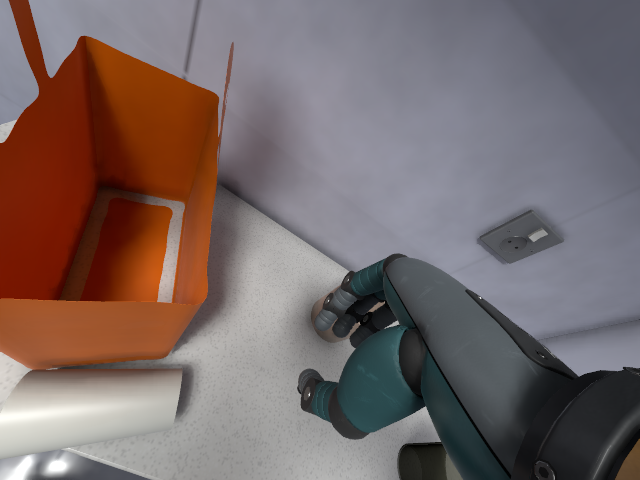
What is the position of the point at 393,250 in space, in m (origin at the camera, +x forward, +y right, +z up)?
(0.524, 0.155, -0.022)

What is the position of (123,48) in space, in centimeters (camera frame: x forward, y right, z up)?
(38.5, -30.4, 29.6)

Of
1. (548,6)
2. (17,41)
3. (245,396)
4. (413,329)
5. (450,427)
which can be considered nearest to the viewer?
(450,427)

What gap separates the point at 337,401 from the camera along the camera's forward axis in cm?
11.0

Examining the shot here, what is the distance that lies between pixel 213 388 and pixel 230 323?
0.088 metres

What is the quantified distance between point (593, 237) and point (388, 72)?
16.30 inches

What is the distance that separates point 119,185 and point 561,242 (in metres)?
0.721

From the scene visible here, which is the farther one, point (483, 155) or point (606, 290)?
point (606, 290)

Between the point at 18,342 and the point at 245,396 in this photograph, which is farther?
the point at 245,396

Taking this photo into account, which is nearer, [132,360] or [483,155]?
[132,360]

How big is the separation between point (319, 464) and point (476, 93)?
21.51 inches

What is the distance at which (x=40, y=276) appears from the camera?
0.244m

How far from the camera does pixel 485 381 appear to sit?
0.064 meters

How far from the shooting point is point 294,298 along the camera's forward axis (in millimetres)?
478

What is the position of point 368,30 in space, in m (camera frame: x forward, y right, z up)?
(0.297, 0.058, 0.250)

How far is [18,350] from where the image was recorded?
0.638ft

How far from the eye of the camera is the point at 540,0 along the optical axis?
0.249m

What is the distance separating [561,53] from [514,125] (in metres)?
0.076

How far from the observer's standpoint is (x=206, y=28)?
33.9 cm

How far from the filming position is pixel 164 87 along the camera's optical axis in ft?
0.953

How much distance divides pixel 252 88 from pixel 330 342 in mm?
447

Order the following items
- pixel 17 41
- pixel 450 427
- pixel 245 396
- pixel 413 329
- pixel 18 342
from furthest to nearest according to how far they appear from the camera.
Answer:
1. pixel 17 41
2. pixel 245 396
3. pixel 18 342
4. pixel 413 329
5. pixel 450 427

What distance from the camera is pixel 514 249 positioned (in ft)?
1.431
